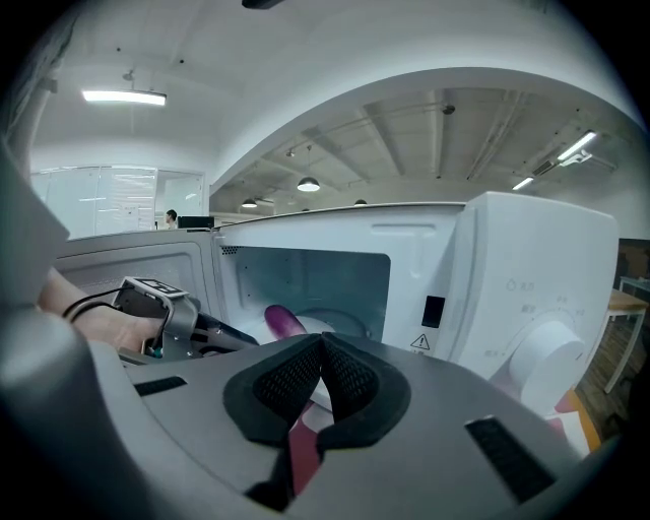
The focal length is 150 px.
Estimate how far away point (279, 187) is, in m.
4.837
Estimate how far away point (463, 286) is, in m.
0.067
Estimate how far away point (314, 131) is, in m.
2.738
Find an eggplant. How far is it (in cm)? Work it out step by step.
Position in the image: (282, 321)
Endpoints: (271, 331), (293, 315)
Span in the image = √((293 − 271)² + (331 − 315)²) = 27 px
Real span ≈ 4.6 cm
Depth = focal length × real span / span in the image = 150 × 4.6 / 27 = 25.6 cm
